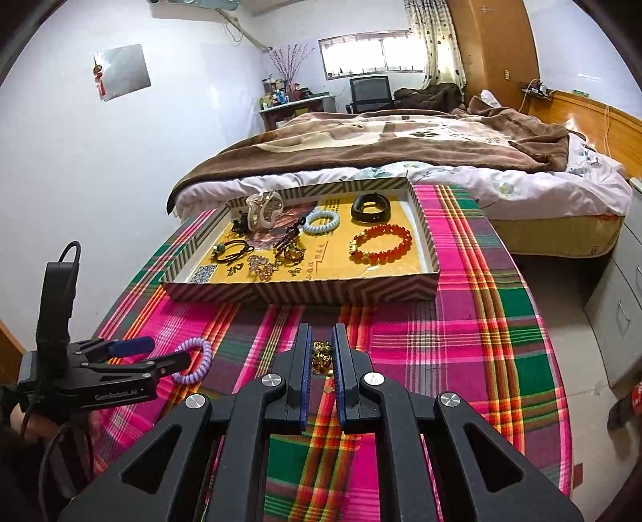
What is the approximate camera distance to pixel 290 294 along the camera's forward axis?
234 millimetres

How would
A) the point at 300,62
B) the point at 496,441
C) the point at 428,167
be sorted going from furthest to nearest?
the point at 300,62, the point at 428,167, the point at 496,441

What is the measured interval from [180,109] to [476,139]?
6.165 feet

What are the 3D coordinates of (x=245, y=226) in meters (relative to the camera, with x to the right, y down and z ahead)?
(-0.117, -0.069, 0.377)

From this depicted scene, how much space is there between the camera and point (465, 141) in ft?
2.531

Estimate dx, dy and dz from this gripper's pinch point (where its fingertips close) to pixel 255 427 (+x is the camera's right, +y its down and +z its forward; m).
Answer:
(-0.018, 0.005, -0.076)

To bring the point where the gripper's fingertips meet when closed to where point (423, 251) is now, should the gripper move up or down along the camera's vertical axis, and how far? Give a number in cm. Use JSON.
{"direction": "up", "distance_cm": 5.7}

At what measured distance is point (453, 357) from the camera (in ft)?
0.543

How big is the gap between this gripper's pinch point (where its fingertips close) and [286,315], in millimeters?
114

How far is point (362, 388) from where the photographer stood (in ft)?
0.237

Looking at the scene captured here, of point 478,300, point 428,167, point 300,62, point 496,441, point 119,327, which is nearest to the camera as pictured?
point 496,441

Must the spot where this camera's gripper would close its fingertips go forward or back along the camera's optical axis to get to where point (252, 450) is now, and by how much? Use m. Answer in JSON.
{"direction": "back", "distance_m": 0.084}

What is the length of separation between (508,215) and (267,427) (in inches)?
28.72

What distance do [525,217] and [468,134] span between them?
66.8 centimetres

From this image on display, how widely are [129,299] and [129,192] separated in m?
1.229

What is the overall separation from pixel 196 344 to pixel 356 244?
21.1cm

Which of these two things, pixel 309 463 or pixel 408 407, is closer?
pixel 408 407

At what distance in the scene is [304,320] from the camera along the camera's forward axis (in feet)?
0.751

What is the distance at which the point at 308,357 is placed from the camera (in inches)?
3.61

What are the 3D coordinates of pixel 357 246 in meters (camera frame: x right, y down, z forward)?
(0.047, -0.028, 0.294)

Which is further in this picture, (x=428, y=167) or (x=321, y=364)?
(x=428, y=167)

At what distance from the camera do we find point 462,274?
22.8 centimetres

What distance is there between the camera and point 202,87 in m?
1.446

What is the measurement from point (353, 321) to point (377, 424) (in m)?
0.155

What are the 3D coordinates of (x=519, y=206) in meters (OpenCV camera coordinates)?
(0.545, -0.172, 0.491)

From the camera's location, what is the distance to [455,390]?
0.145m

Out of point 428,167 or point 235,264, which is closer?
point 235,264
